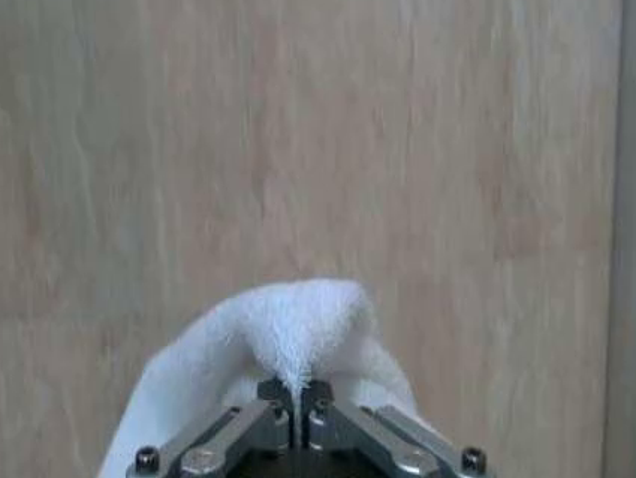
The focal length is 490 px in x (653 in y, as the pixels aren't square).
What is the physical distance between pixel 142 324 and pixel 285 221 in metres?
0.116

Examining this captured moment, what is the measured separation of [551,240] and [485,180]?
61 millimetres

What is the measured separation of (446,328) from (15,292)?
0.313 meters

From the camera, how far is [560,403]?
0.394 metres

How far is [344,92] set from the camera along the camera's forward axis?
339 mm

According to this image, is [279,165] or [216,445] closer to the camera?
[216,445]

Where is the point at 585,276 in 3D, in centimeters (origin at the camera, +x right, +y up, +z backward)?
(19.6, -2.1, -38.0)

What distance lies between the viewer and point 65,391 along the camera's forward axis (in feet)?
1.111

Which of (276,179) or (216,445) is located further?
(276,179)

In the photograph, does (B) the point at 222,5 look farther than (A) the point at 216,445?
Yes

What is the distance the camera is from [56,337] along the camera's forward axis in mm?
333

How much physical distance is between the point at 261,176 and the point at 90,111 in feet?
0.395

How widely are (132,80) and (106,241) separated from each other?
3.37 inches

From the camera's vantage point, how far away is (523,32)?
350 mm

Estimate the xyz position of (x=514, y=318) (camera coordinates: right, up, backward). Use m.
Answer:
(0.145, -0.044, -0.380)

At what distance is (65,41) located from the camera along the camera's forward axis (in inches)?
12.08

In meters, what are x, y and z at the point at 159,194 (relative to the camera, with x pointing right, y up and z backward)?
(-0.110, 0.024, -0.329)

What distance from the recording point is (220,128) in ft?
1.080

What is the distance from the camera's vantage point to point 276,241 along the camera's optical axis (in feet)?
1.134

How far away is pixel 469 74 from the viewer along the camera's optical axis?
1.148ft

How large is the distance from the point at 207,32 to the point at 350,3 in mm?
98
